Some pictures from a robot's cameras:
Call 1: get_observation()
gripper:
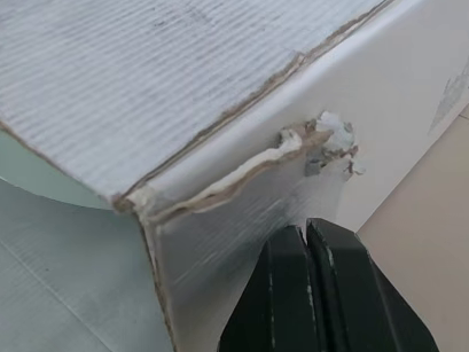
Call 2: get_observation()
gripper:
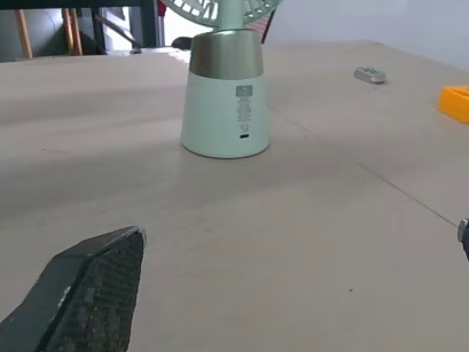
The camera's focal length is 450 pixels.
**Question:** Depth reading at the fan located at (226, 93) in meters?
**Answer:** 0.381 m

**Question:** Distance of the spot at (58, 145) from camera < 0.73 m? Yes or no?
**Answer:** Yes

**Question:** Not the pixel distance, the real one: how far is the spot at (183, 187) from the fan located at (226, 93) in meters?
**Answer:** 0.093 m

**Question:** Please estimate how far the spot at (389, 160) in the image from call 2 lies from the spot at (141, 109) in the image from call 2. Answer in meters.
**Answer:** 0.257 m

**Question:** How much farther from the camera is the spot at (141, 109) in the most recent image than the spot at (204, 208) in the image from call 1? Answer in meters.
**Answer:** 0.412 m

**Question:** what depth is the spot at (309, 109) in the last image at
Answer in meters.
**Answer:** 0.504 m

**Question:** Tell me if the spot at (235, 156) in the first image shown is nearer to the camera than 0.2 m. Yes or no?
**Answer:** Yes

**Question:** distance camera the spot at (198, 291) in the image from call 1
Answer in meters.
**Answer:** 0.081 m

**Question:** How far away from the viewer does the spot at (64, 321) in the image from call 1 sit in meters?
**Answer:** 0.139 m

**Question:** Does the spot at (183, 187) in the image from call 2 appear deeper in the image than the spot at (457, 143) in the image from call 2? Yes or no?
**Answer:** No

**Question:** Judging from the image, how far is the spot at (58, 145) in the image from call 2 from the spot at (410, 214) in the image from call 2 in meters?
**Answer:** 0.296 m

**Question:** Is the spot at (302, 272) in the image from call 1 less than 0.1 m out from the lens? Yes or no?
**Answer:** Yes

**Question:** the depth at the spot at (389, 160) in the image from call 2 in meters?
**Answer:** 0.394 m

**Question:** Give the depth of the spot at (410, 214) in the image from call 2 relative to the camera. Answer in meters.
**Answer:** 0.315 m

